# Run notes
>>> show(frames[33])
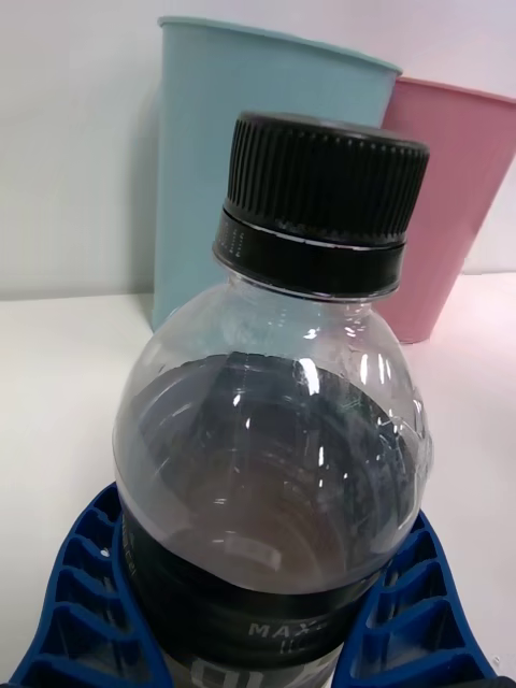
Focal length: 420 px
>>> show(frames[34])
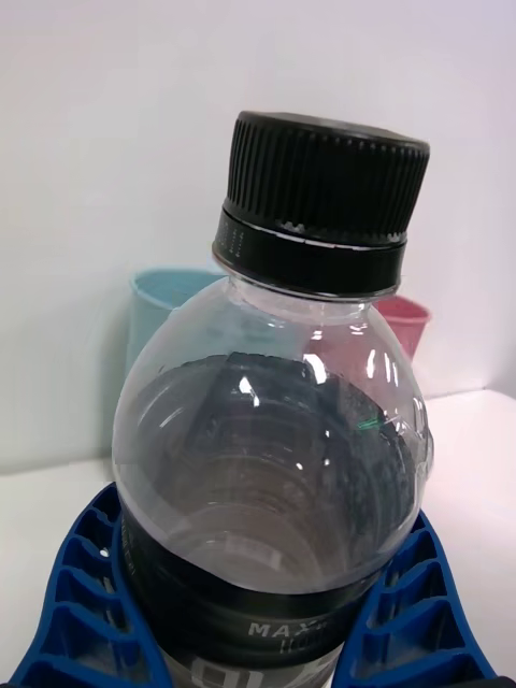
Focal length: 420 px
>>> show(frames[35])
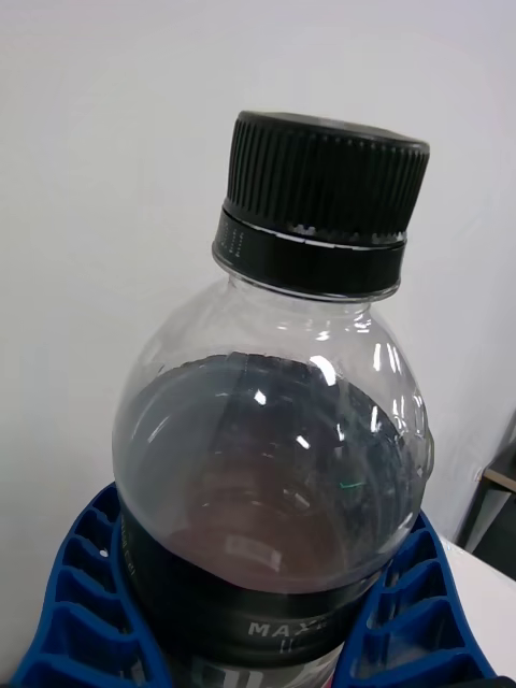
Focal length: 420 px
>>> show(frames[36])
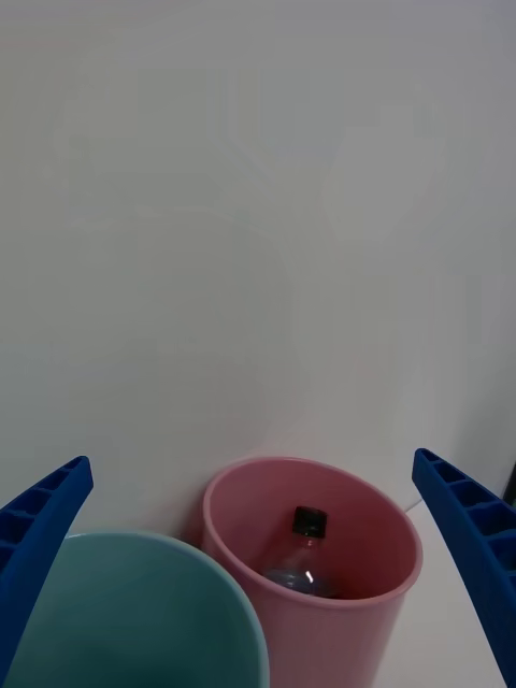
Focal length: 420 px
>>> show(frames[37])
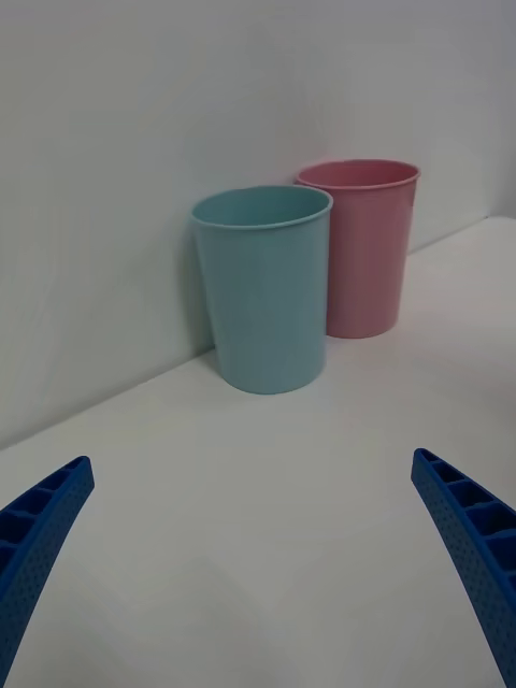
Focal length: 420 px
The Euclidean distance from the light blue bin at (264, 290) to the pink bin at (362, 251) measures 7 in.
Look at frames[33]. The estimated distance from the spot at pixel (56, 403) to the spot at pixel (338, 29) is 16 in.
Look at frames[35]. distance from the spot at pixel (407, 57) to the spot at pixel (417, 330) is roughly 10 in
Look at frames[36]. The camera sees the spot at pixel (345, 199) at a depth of 14 in.
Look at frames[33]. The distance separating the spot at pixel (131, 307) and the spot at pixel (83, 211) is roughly 4 in.
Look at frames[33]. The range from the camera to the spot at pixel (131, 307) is 16 in.
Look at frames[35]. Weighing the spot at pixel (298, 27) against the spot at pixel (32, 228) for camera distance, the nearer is the spot at pixel (32, 228).
